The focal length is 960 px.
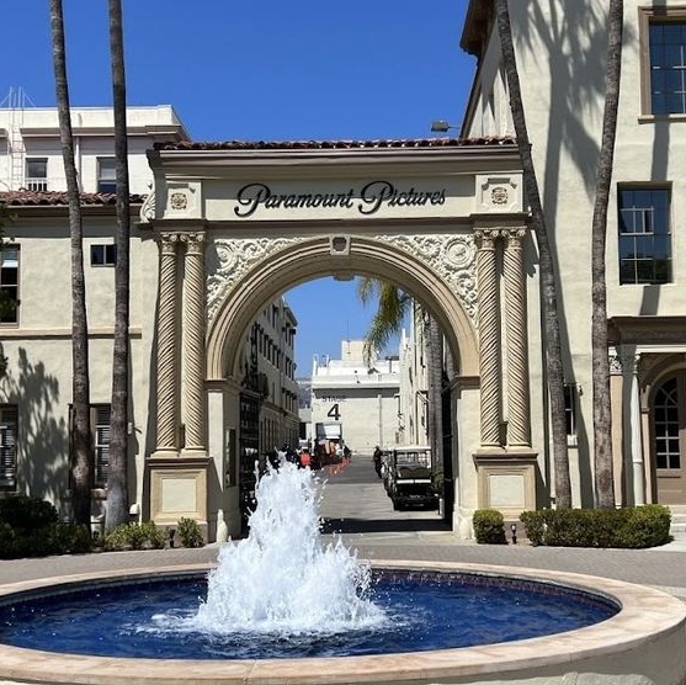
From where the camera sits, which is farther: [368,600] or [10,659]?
[368,600]

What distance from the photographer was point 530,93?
2052 centimetres

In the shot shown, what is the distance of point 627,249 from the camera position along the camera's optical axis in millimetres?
20043

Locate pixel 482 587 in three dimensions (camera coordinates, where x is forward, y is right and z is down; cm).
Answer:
(1087, 158, 278)

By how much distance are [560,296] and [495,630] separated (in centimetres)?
1217

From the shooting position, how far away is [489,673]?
18.7ft

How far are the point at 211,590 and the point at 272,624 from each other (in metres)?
1.06

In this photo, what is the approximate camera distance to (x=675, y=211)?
788 inches

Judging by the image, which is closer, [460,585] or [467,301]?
[460,585]

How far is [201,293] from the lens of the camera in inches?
761

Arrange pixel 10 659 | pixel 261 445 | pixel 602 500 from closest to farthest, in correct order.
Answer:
pixel 10 659
pixel 602 500
pixel 261 445

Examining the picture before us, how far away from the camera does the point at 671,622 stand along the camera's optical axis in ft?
22.9

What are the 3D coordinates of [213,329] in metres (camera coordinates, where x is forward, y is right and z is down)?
(19.40, -2.61, -0.26)

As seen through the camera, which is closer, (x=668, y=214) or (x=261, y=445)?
(x=668, y=214)

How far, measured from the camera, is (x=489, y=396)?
19.0 meters

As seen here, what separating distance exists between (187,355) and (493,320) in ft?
20.2

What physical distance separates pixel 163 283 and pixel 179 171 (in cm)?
232

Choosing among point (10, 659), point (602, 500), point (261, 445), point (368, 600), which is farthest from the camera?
point (261, 445)

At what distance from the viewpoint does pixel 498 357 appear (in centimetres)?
1911

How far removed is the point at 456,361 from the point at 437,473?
1041 cm

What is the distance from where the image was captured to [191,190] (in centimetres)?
1950

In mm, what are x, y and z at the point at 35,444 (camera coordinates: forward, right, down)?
(20087, -6434, 2124)

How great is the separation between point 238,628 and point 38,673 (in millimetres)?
3332
